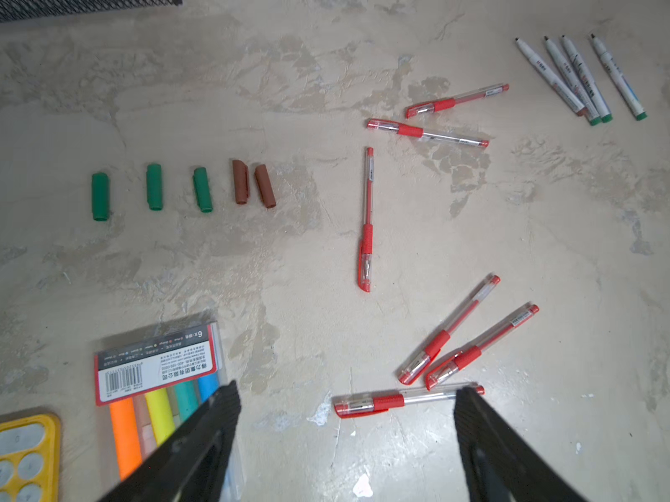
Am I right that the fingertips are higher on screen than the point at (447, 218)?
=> no
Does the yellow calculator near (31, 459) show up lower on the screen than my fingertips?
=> yes
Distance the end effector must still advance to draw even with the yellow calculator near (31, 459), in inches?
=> roughly 2.3in
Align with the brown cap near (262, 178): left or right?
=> left
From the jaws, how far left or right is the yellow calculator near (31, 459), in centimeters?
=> 24.1cm left
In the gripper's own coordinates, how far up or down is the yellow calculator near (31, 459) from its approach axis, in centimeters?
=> 14.5cm down
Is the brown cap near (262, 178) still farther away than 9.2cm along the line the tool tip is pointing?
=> yes
